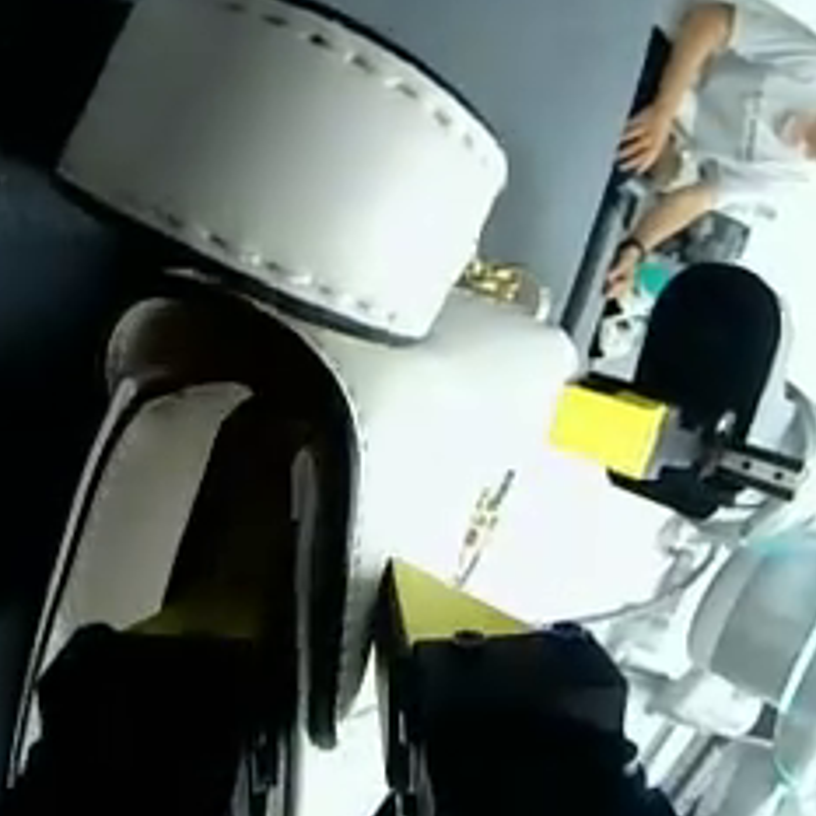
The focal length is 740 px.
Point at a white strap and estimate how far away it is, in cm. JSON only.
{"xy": [250, 127], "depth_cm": 6.1}
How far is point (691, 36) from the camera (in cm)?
128.8
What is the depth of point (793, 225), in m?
4.316
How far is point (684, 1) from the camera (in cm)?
132.6
